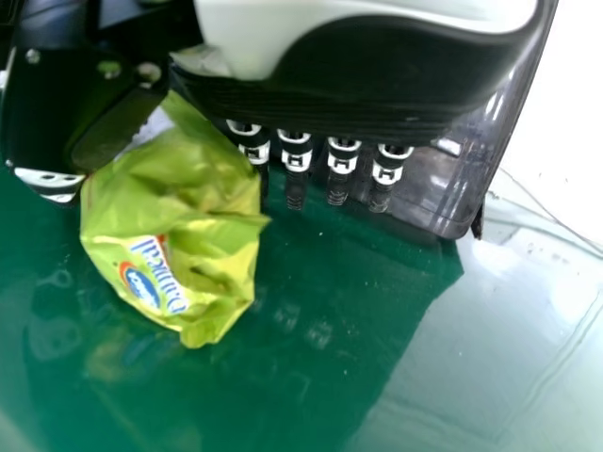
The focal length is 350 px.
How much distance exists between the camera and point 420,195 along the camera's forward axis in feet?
0.673

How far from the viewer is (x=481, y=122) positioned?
18.4 cm

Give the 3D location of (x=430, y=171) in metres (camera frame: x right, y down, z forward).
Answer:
(0.069, -0.019, 0.200)

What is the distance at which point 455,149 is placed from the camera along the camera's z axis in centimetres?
19.3

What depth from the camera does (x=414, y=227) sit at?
22.8 centimetres

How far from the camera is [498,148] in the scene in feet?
0.610

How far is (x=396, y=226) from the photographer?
0.728 ft

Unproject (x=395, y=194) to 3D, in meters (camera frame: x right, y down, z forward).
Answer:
(0.049, -0.006, 0.209)

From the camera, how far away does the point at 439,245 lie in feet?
0.714

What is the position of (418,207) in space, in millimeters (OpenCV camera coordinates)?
(64, 3, 207)

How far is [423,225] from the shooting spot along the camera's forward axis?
0.683ft

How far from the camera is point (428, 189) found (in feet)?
0.665
